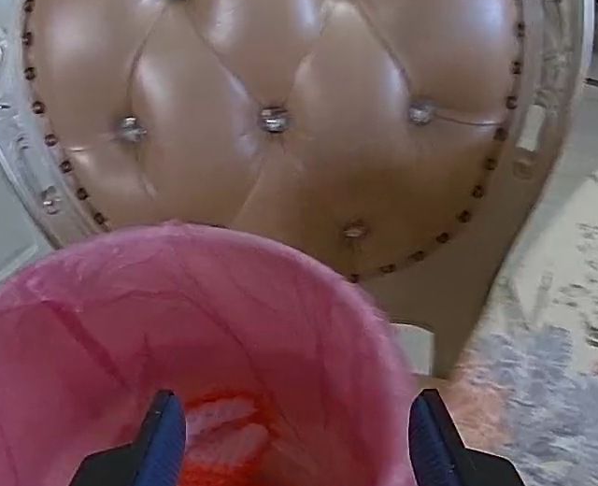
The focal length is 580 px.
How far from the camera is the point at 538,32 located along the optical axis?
424 millimetres

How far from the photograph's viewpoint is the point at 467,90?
17.56 inches

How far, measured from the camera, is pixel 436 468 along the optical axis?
3.76 inches

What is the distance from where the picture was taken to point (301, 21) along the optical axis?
16.30 inches

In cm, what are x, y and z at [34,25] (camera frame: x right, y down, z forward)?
(-22.2, -18.5, 42.5)

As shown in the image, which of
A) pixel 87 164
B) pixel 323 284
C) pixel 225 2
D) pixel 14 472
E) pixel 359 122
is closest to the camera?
pixel 323 284

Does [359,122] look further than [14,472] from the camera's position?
Yes

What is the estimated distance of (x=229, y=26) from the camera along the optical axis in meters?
0.418

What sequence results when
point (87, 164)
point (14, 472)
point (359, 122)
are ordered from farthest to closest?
point (87, 164) > point (359, 122) > point (14, 472)

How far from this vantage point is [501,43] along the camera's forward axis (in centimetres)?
42.8

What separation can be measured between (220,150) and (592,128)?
2048mm

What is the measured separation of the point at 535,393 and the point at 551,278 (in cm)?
8.5

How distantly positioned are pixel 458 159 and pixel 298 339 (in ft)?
0.830

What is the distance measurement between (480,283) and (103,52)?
40.8 centimetres

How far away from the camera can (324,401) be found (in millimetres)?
319

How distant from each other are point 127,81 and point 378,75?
201 mm

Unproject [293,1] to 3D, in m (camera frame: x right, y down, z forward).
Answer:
(-0.004, -0.182, 0.409)

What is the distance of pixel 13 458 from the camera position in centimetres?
29.2

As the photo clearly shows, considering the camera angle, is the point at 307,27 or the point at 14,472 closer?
the point at 14,472

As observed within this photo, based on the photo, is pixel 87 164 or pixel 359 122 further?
pixel 87 164

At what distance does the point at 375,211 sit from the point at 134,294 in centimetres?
25.3

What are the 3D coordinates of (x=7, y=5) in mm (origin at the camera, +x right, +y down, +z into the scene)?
(-249, -207, 420)

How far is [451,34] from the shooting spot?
0.422 metres
